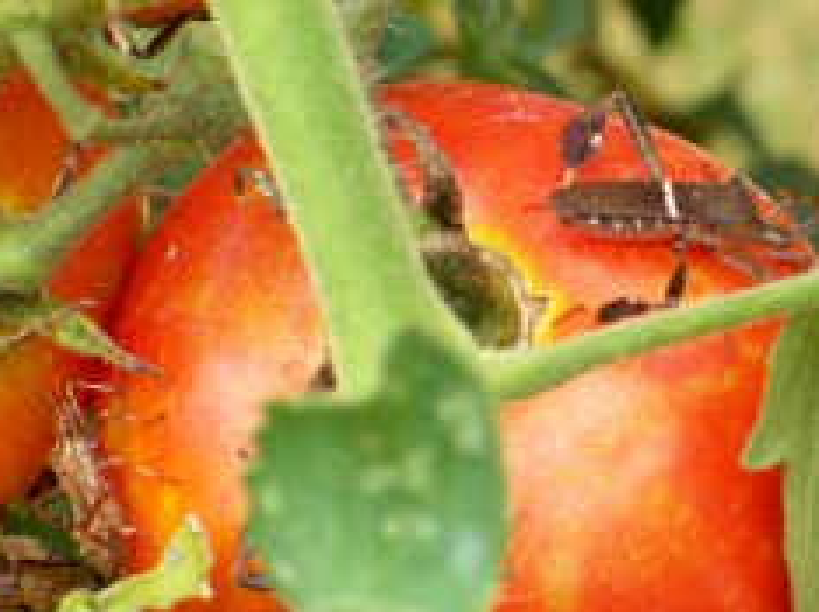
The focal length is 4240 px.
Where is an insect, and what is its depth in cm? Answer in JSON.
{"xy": [670, 208], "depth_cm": 34.6}
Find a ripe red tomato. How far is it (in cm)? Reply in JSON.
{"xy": [572, 456], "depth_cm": 33.3}
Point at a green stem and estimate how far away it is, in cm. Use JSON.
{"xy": [670, 330], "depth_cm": 30.8}
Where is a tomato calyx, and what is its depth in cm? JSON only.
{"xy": [47, 22], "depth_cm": 32.9}
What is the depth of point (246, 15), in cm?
29.2
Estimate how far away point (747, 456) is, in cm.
33.8
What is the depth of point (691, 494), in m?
0.339
